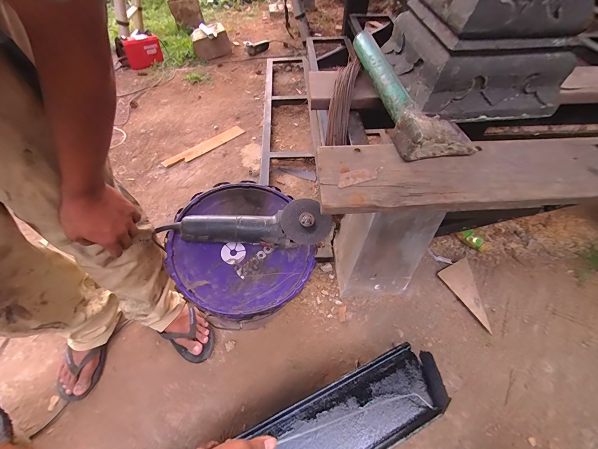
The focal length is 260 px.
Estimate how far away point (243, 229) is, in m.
0.505
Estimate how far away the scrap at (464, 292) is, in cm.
91.9
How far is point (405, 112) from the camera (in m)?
0.356
